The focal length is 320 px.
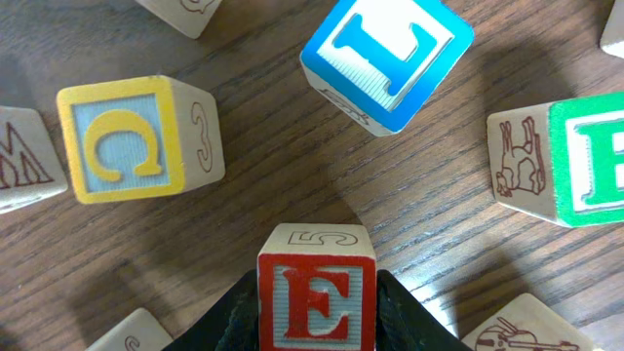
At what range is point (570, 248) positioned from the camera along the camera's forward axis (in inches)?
4.13

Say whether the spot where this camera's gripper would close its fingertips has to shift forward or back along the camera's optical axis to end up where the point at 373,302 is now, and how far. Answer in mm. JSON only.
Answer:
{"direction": "back", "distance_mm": 19}

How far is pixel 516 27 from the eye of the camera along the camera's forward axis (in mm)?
99

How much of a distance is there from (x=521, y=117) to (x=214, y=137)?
89 mm

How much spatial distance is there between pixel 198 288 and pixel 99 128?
0.06 m

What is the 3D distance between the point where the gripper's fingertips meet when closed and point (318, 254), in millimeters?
24

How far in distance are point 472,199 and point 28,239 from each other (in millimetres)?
158

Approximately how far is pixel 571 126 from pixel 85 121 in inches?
4.59

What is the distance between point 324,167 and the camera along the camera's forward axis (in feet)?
0.35

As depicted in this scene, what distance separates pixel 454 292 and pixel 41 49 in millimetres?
164

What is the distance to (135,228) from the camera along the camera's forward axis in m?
0.11

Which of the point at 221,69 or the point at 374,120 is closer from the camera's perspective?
the point at 374,120

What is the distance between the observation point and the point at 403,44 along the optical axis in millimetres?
72

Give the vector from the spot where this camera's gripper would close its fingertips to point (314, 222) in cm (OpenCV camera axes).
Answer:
(0.1, -1.8, 1.3)

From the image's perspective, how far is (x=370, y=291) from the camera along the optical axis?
7.7cm

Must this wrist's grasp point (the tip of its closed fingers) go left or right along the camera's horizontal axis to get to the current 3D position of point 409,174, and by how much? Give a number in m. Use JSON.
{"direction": "right", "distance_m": 0.033}

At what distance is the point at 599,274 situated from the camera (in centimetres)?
10.5

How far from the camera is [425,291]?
4.28 inches

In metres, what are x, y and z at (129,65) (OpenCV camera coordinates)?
(-0.063, -0.037, 0.106)

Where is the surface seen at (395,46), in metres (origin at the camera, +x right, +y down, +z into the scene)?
(0.019, -0.030, 0.073)

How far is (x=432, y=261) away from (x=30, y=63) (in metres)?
0.15

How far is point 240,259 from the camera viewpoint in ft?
0.36

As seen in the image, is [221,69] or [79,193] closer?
[79,193]

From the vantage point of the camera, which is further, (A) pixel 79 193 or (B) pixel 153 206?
(B) pixel 153 206

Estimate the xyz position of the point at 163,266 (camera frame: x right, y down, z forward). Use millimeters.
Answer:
(-54, 32, 113)
